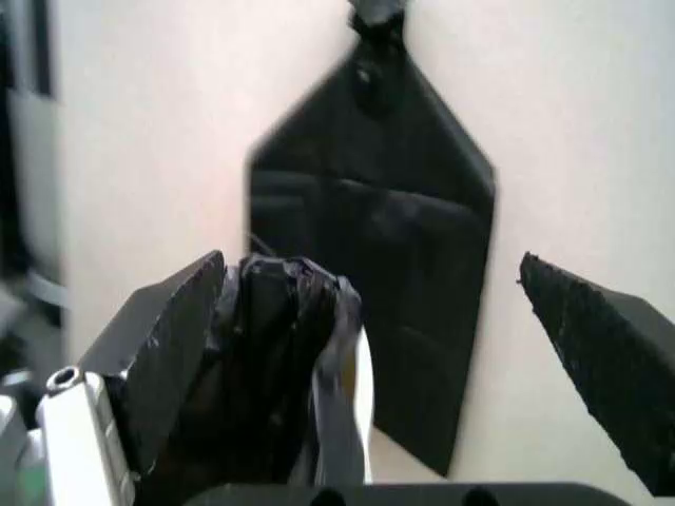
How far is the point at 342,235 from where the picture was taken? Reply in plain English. In this image, the depth of the point at 342,235 is roughly 41.0 cm.
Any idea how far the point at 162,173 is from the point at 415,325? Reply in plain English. The real-world distance between the point at 162,173 and the point at 415,325 is approximately 43.0 cm.
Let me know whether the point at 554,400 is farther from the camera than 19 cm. Yes.
